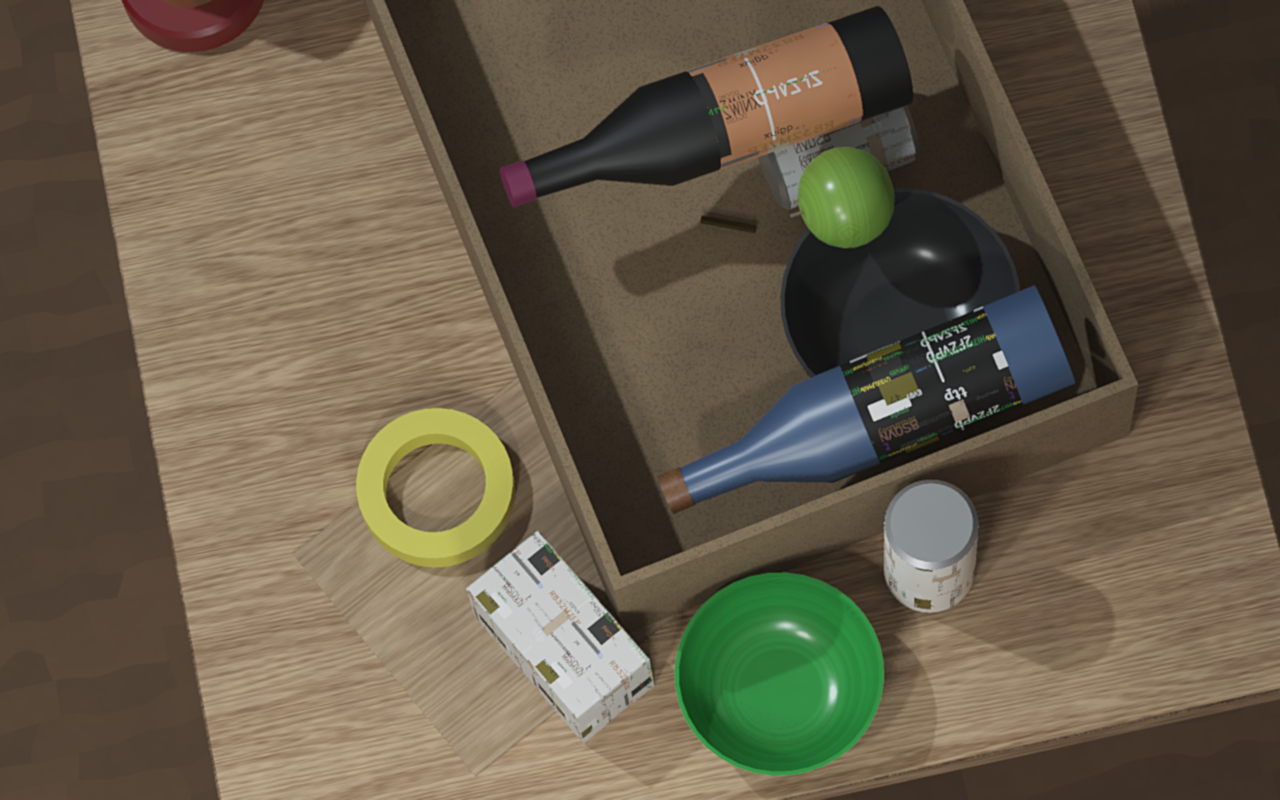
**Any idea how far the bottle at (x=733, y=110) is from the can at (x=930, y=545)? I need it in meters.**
0.3

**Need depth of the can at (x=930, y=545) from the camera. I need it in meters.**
3.2

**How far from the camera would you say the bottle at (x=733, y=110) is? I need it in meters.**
3.2

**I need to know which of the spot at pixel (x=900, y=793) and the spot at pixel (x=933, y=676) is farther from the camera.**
spot at pixel (x=900, y=793)

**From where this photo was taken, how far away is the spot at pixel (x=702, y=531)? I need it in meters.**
3.3

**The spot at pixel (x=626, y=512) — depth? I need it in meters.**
3.3

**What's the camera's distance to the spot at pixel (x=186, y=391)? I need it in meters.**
3.4

